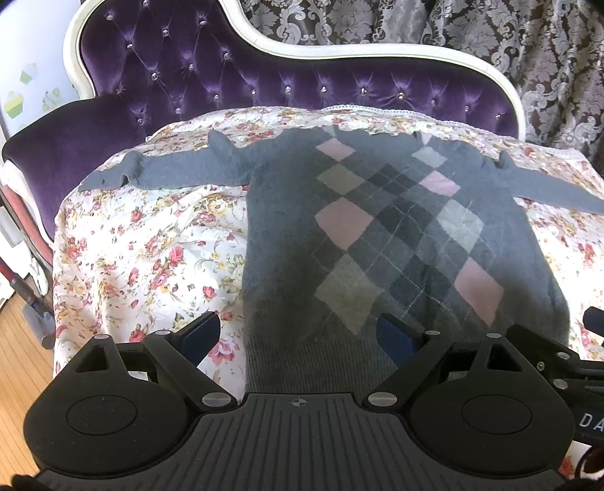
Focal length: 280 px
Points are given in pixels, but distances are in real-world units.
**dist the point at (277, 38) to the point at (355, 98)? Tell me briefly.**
Around 10.1 inches.

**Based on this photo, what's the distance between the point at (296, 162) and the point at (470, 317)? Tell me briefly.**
Best guess: 12.0 inches.

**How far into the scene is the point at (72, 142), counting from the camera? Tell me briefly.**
Around 16.2 inches.

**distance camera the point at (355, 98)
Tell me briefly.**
Around 23.2 inches.

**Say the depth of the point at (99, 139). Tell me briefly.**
Looks like 18.5 inches.

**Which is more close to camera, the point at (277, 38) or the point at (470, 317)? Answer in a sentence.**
It looks like the point at (470, 317) is nearer.

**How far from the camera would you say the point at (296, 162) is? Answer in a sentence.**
The point at (296, 162) sits about 15.5 inches away.

